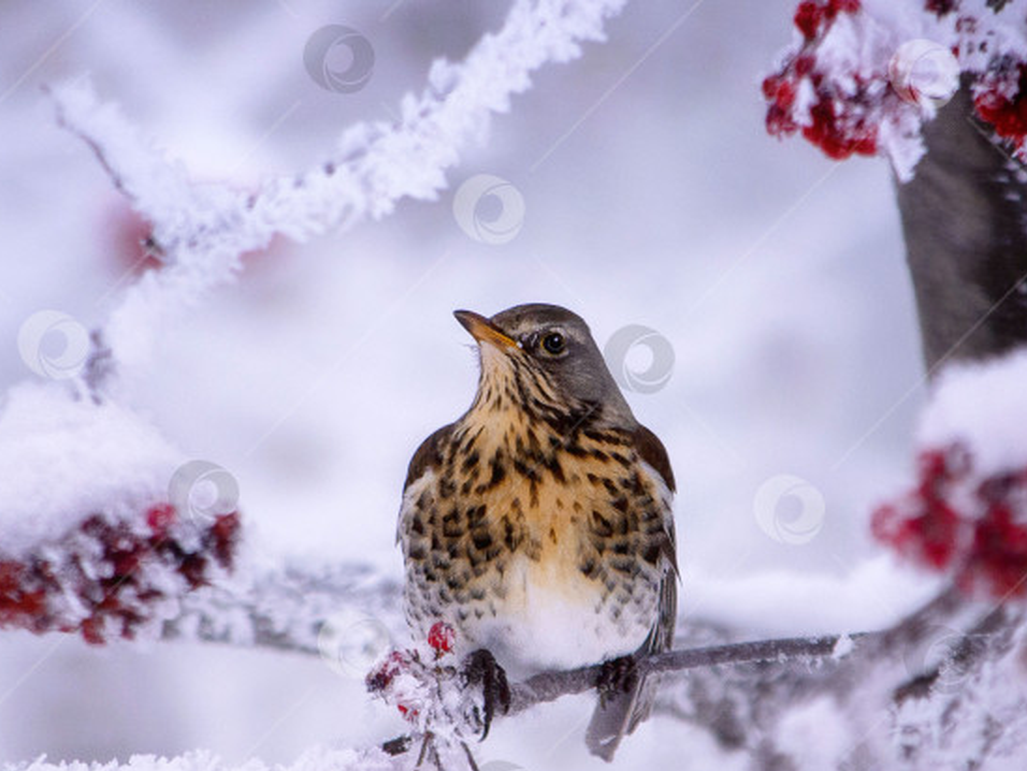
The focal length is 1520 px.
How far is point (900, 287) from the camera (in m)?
0.649
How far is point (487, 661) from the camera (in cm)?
61.6
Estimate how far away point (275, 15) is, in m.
0.655
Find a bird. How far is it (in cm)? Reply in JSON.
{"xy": [543, 521], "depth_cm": 59.8}
